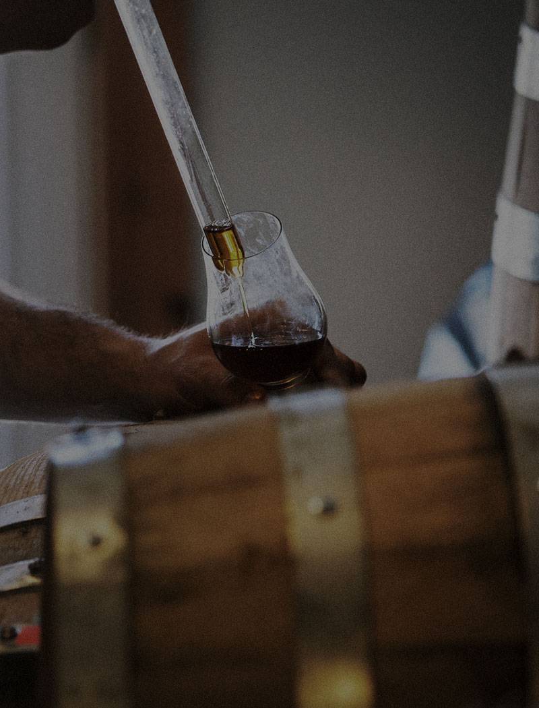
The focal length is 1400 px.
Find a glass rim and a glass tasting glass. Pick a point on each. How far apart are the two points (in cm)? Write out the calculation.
Glass rim: pixel (251, 255), depth ≈ 78.7 cm
Glass tasting glass: pixel (260, 302), depth ≈ 76.7 cm
Difference across the image ≈ 2.8 cm
Depth difference = 78.7 − 76.7 = 2.0 cm
Distance = √(difference across the image² + depth difference²) = √(2.8² + 2.0²) = 3.4 cm
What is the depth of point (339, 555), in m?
0.590
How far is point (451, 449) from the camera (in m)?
0.600
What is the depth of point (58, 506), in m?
0.611
